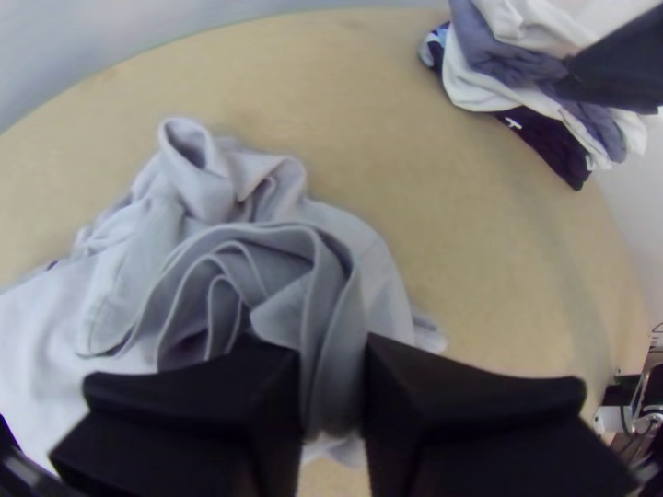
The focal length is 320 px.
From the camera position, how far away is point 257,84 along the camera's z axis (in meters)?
0.268

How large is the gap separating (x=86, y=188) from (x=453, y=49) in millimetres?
397

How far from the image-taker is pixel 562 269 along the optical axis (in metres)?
0.315

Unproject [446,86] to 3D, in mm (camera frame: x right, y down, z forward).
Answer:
(134, -190, 321)

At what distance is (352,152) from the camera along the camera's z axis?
0.271m

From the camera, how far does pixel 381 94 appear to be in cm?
30.5

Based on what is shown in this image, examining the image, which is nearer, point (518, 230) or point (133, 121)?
point (133, 121)

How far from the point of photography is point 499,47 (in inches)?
9.86

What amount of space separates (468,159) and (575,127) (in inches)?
6.91

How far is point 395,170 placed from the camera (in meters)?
0.278

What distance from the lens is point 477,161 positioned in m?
0.316

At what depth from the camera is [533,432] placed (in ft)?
0.122

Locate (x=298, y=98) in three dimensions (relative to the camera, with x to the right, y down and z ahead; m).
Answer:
(-0.031, -0.142, 0.275)

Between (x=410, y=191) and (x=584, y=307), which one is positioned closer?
(x=410, y=191)

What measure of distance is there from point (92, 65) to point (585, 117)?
0.576 meters

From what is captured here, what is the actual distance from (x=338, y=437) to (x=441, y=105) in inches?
13.92

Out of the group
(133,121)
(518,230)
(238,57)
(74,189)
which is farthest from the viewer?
(518,230)

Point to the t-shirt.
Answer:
(133, 276)
